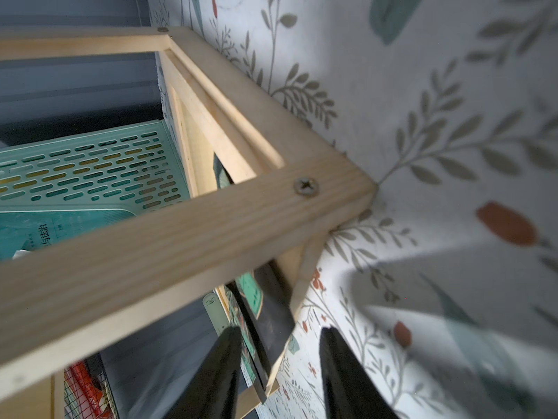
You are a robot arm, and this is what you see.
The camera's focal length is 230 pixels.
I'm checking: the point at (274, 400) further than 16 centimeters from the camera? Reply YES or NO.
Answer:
YES
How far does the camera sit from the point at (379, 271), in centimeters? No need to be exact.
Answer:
The camera is 8 centimeters from the point at (379, 271).
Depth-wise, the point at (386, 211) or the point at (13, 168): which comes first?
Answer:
The point at (386, 211).
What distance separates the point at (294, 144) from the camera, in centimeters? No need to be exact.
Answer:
Estimated at 8 centimeters.
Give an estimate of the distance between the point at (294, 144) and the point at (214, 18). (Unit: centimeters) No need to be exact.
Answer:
10 centimeters or so.
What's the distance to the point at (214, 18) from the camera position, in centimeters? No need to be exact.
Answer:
About 13 centimeters.
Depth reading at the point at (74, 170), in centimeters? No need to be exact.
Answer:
It's roughly 37 centimeters from the lens.
